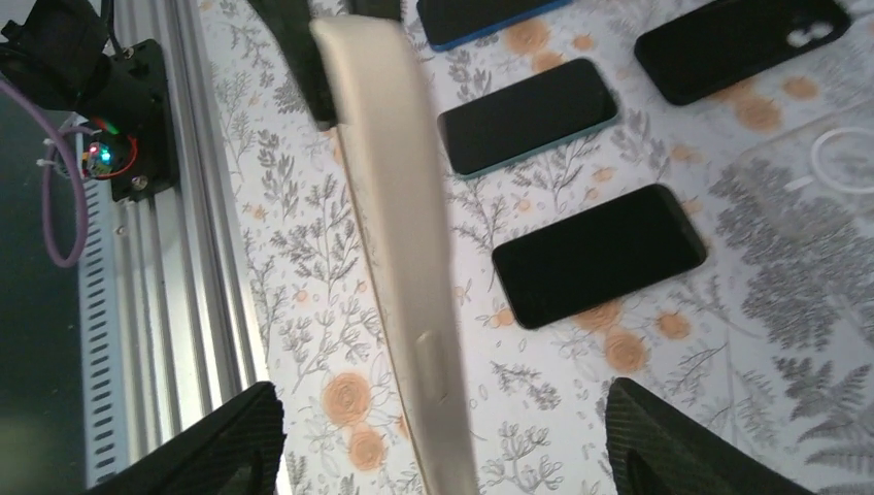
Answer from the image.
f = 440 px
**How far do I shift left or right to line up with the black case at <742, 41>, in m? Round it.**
0.24 metres to the right

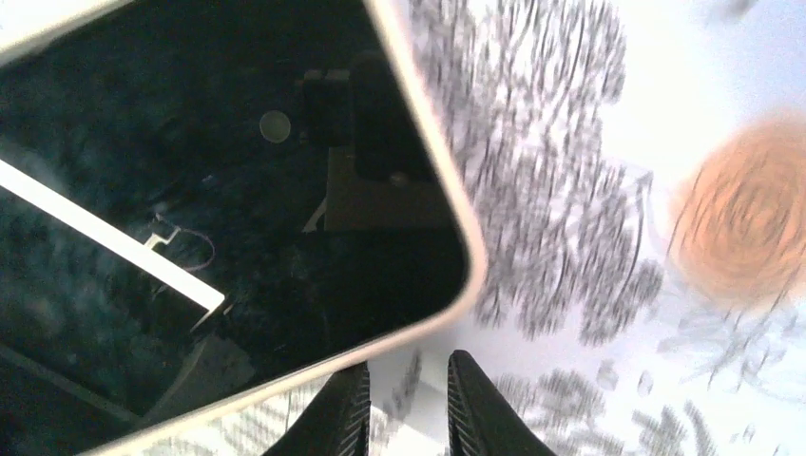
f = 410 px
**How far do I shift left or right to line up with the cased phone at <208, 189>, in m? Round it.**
0.04 metres to the left

